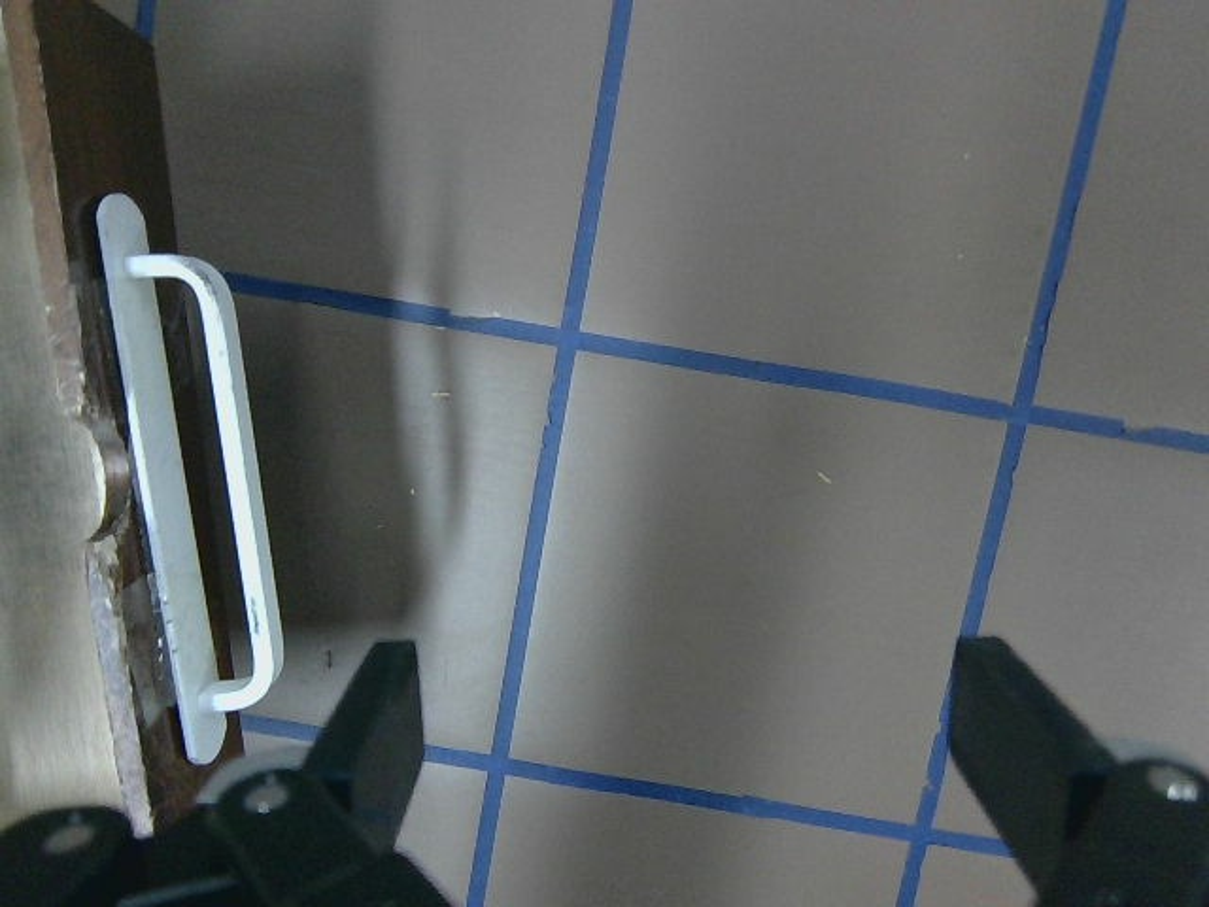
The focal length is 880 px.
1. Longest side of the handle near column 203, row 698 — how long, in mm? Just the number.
163
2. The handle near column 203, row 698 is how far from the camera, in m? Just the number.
0.321
